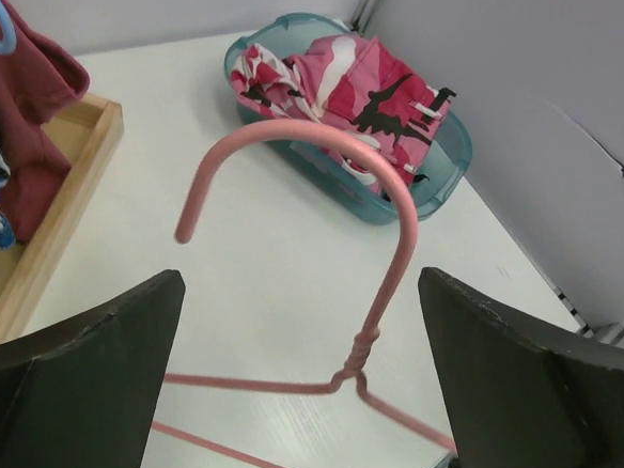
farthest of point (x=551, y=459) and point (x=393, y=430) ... point (x=393, y=430)
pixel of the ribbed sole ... can't see any ribbed sole
